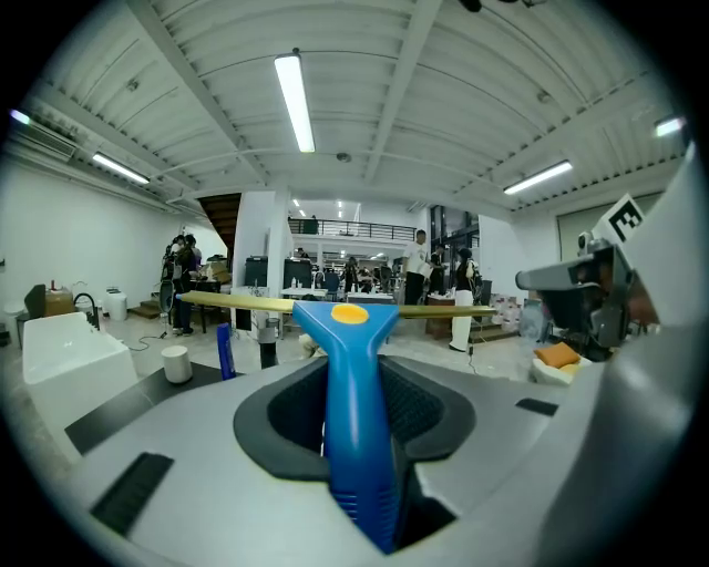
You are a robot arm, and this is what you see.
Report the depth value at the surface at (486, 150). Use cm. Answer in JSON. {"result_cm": 152}
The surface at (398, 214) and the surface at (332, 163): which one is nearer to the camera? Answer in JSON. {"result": "surface at (332, 163)"}
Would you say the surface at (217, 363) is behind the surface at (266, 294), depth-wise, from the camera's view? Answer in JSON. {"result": false}
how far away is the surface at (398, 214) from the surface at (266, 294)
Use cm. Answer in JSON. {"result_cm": 486}
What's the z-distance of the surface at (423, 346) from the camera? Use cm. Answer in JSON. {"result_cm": 245}
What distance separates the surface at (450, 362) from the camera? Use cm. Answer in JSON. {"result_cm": 188}
